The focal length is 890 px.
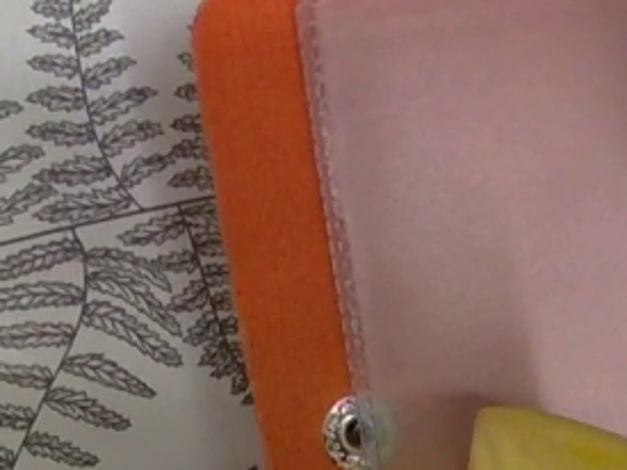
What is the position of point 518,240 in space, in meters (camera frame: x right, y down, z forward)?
(0.023, 0.000, 0.104)

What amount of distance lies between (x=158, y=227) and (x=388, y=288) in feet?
0.10

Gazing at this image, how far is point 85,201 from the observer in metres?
0.11

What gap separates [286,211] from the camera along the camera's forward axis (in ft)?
0.32

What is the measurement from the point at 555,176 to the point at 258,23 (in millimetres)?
38

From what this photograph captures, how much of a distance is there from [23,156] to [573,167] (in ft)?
0.21

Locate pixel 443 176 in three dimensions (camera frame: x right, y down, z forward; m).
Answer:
(0.014, -0.007, 0.101)

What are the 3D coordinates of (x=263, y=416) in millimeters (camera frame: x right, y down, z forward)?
(-6, 20, 101)

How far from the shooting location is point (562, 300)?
0.346 feet

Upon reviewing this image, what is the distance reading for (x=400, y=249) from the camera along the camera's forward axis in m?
0.10

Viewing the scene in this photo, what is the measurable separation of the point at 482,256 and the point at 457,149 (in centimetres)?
1.2

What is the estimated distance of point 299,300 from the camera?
9.9 centimetres

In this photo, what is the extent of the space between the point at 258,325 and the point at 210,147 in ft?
0.07

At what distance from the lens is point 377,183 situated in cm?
9.9

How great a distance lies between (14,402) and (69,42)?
0.04 meters

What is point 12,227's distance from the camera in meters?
0.11

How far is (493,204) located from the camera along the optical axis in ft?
0.34

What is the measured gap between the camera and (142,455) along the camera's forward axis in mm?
109
